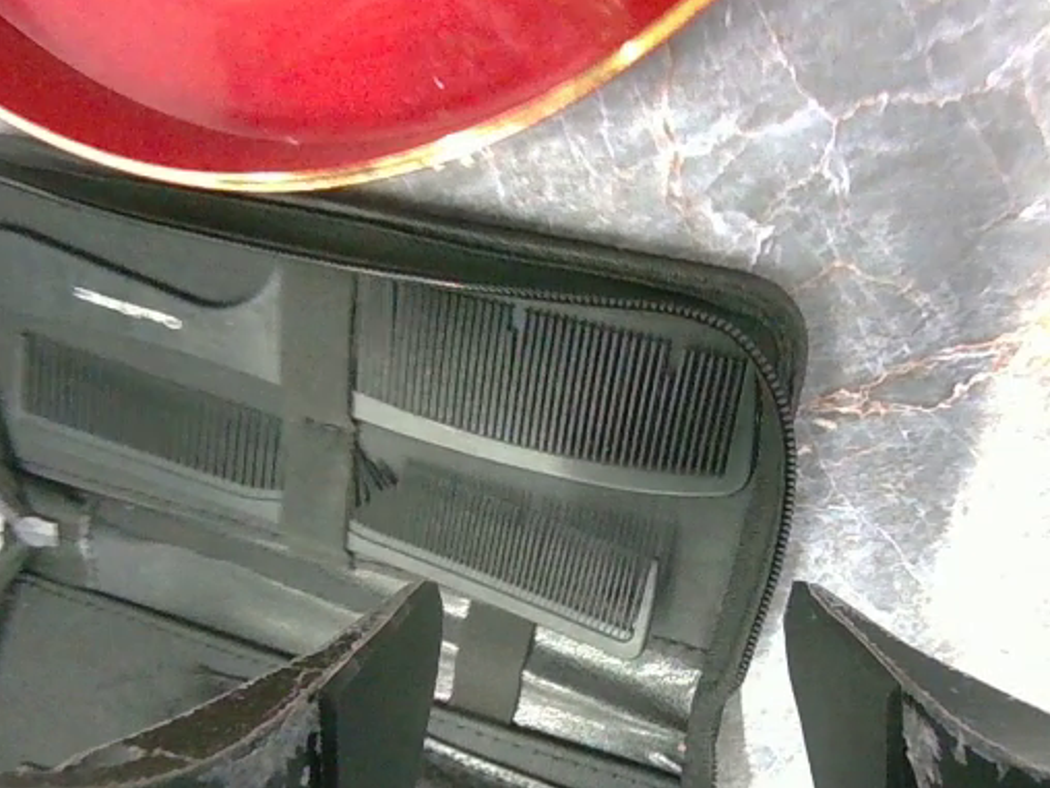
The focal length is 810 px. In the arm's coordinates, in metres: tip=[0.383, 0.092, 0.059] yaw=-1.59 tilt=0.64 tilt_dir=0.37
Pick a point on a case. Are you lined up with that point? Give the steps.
Case: pixel (263, 416)
Going straight down, the gripper lands at: (655, 546)
Gap right in the picture ~ -0.101 m
Gap up in the picture ~ 0.025 m
Picture right, in the arm's axes = (cos(yaw), sin(yaw)) = (cos(-1.59), sin(-1.59)) = (-0.019, -1.000)
Picture up, in the arm's axes = (-sin(yaw), cos(yaw)) = (1.000, -0.019)
Move = gap right * picture right + gap up * picture up = -0.101 * (-0.019, -1.000) + 0.025 * (1.000, -0.019) = (0.027, 0.101) m
New position = tip + move = (0.383, 0.092) + (0.027, 0.101) = (0.410, 0.193) m
Length of the move = sqrt(0.027**2 + 0.101**2) = 0.105 m
Lined up (within 0.02 m)? 0.105 >= 0.02, so no
